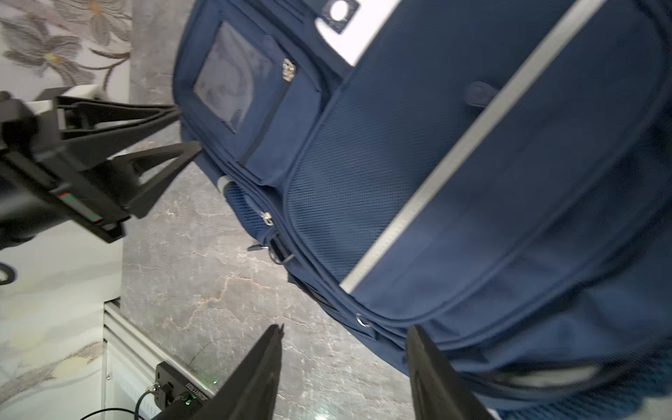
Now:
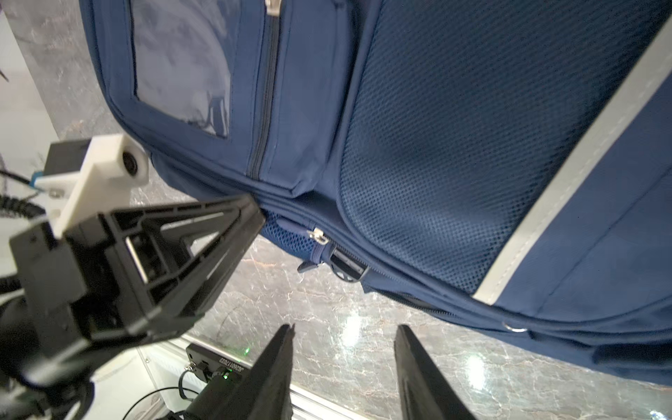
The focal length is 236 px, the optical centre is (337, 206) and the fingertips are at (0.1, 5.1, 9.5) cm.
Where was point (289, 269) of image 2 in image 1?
[281, 293]
